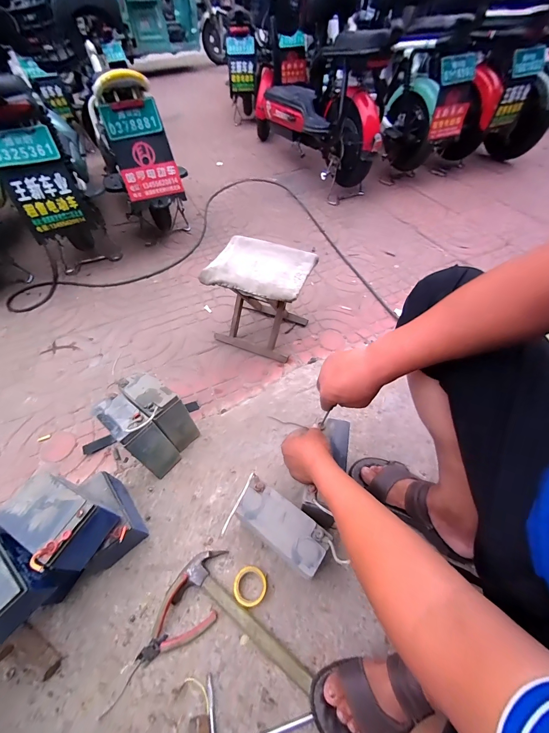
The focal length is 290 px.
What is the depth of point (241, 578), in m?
0.562
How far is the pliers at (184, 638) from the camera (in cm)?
53.9
